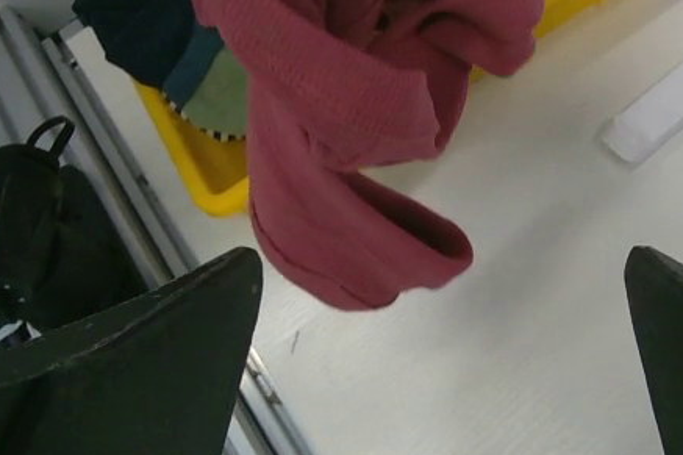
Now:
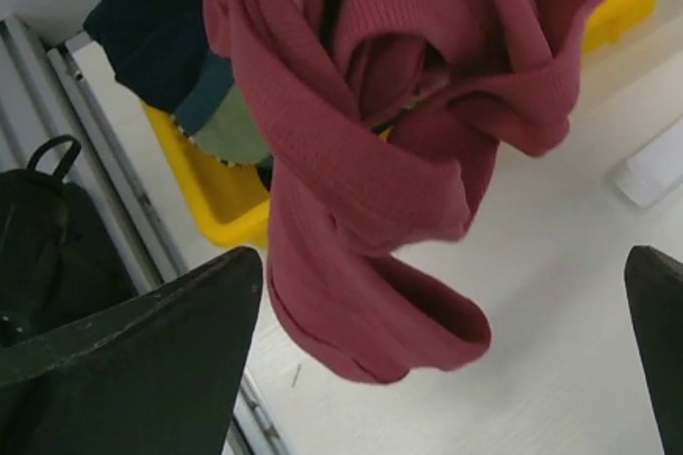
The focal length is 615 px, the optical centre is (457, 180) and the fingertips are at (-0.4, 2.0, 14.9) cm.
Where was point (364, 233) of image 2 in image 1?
[337, 146]
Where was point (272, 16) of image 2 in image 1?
out of view
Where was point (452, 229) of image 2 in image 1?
[422, 138]
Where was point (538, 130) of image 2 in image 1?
[503, 48]
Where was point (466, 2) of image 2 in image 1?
out of view
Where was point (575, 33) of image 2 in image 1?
out of view
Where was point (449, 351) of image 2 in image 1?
[433, 268]
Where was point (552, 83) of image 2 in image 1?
out of view
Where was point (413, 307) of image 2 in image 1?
[393, 225]
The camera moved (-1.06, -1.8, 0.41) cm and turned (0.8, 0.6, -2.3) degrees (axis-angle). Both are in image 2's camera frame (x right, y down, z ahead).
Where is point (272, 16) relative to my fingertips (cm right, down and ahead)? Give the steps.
In image 1: out of view, so can't triangulate
Depth: about 14.1 cm
Right of the camera = (x - centre x) * depth / focal length = (272 - 457) * 14.1 / 615 = -4.2 cm
Down from the camera = (y - centre y) * depth / focal length = (16 - 180) * 14.1 / 615 = -3.8 cm
Offset = (right, down, depth) - fingertips = (-4.2, -3.8, 14.1) - (-0.4, 2.0, 14.9) = (-3.8, -5.8, -0.8) cm
Is that point where the fingertips would close? no
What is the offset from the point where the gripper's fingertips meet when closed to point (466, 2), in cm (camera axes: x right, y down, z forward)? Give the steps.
In image 1: out of view, so can't triangulate
Depth: about 16.1 cm
Right of the camera = (x - centre x) * depth / focal length = (466 - 457) * 16.1 / 615 = 0.2 cm
Down from the camera = (y - centre y) * depth / focal length = (2 - 180) * 16.1 / 615 = -4.7 cm
Offset = (right, down, depth) - fingertips = (0.2, -4.7, 16.1) - (-0.4, 2.0, 14.9) = (0.6, -6.7, 1.2) cm
Is that point where the fingertips would close? no
